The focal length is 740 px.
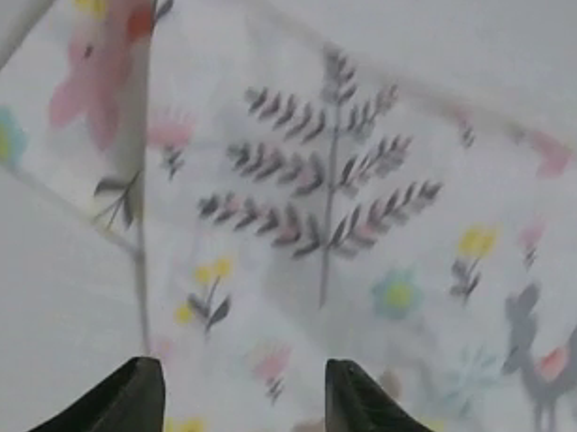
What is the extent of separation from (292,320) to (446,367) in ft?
0.302

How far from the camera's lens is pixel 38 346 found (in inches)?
10.96

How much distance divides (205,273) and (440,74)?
0.150m

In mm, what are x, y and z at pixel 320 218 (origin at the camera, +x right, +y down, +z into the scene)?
(14, 2, 331)

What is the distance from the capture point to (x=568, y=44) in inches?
15.60

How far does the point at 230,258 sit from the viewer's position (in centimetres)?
31.3

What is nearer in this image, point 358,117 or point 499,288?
point 358,117

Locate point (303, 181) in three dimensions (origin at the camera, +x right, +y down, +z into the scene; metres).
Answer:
(0.006, -0.015, 0.327)

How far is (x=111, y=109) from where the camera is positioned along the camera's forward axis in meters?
0.290

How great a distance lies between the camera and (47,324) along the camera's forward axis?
280mm

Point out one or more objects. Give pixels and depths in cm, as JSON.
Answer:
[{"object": "cloth", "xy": [416, 245], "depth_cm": 35.5}]

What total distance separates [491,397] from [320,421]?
0.102 m

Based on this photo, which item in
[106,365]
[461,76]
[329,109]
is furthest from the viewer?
[461,76]

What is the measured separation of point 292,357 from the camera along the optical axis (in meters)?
0.328

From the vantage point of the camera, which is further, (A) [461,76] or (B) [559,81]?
(B) [559,81]

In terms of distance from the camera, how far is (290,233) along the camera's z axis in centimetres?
32.5

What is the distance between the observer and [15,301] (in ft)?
0.901

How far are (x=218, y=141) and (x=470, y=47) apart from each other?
0.460 ft
